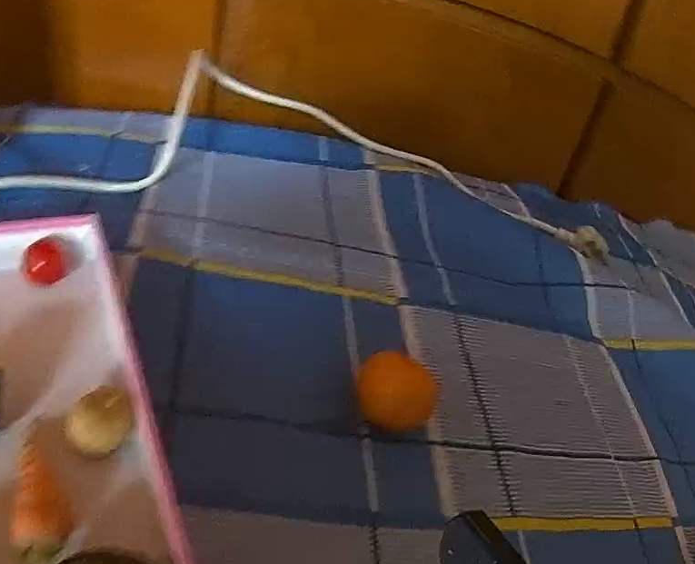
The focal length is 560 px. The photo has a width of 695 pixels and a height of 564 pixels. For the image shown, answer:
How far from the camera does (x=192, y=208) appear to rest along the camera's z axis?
373mm

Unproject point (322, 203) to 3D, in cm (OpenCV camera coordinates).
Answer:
(-1.8, -6.0, 42.7)

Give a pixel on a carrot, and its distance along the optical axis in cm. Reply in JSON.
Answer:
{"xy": [38, 505], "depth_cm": 16.4}

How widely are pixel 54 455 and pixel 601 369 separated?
14.19 inches

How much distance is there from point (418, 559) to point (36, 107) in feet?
1.529

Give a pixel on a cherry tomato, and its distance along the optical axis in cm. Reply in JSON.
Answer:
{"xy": [43, 260], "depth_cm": 26.4}

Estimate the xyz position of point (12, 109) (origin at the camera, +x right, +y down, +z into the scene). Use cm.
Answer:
(-28.9, -16.6, 42.0)

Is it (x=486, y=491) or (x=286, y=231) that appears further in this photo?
(x=286, y=231)

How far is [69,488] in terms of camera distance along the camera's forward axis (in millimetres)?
191

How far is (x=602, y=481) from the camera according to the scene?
0.296 meters

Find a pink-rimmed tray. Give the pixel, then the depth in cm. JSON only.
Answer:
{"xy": [153, 441], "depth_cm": 19.0}

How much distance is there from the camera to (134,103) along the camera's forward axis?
1.591 ft

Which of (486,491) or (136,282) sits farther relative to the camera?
(136,282)

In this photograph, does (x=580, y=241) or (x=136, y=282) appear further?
(x=580, y=241)

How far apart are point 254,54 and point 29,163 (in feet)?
0.740

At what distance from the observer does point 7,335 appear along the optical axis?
0.239m

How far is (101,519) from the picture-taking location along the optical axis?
0.185 m

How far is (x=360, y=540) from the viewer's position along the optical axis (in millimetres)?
222

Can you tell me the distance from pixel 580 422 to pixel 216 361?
23.0 cm

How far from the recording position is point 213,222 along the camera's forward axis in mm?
367

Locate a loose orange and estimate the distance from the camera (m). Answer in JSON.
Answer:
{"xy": [395, 389], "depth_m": 0.260}
